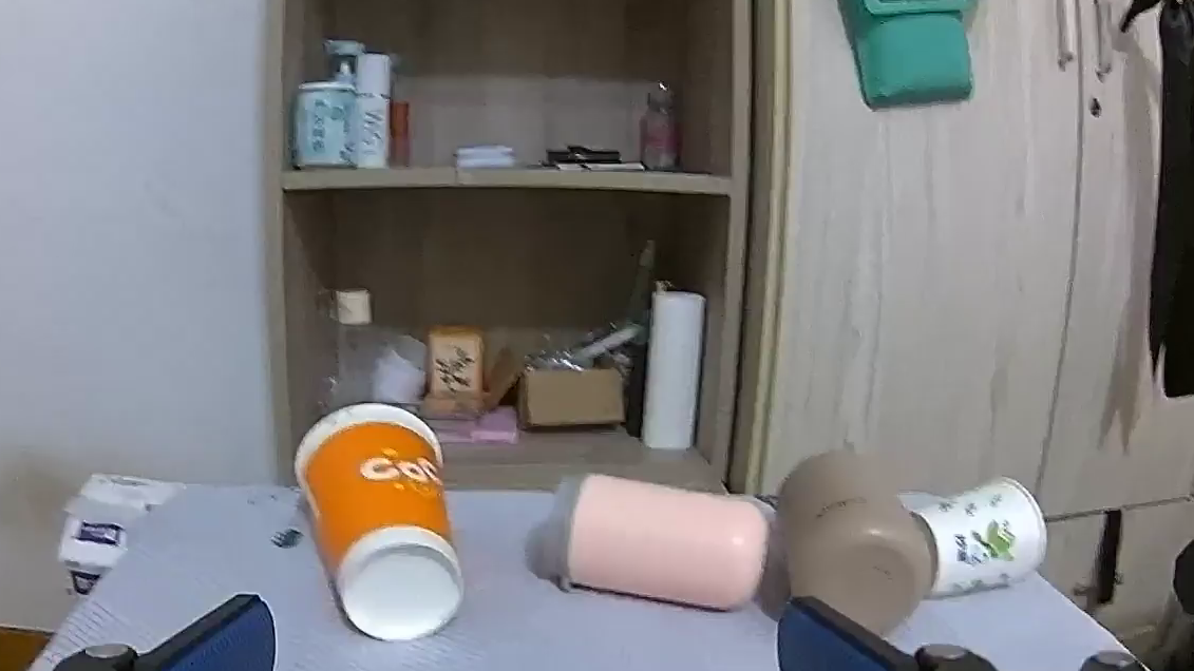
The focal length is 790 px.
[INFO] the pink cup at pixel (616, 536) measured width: 2 in.
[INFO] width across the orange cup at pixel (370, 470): 3 in.
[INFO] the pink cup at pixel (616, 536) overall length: 4 in.
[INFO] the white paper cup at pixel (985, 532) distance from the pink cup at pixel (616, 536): 9 in.
